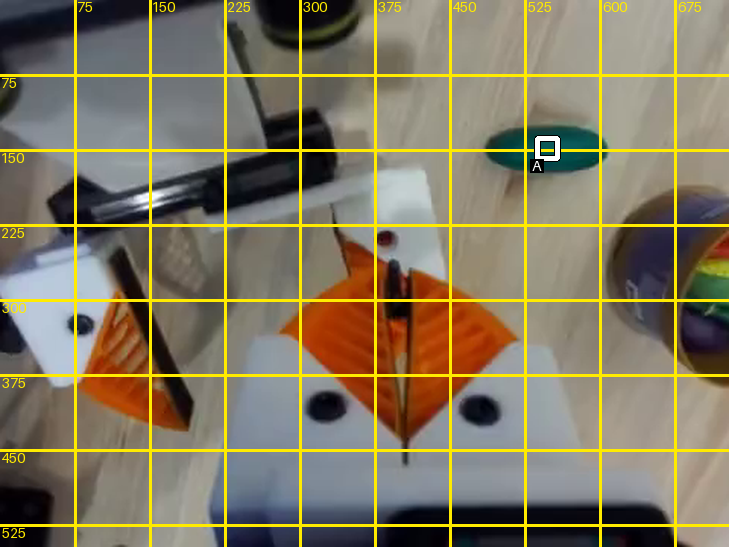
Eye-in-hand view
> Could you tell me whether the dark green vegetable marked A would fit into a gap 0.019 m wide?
No.
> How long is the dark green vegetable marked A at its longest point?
The length of the dark green vegetable marked A is about 0.090 m.
